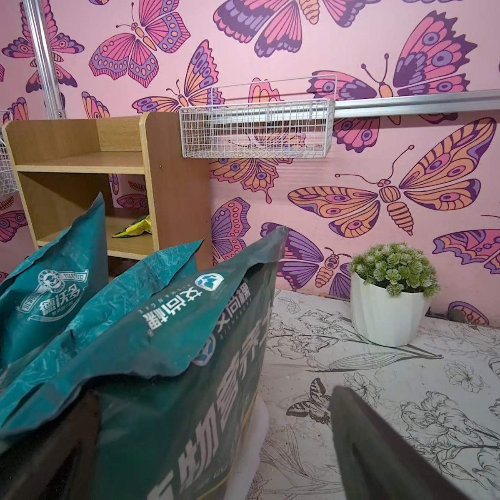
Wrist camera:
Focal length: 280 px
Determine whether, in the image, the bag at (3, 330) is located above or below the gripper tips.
The bag at (3, 330) appears above the gripper tips in the image.
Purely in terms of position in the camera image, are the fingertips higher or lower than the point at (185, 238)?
The fingertips are lower in the camera image.
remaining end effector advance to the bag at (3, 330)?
Something like 12.9cm.
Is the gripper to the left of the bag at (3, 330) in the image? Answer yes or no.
No
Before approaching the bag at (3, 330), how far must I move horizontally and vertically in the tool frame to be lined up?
Shift 19.1cm to the left and 8.8cm down.
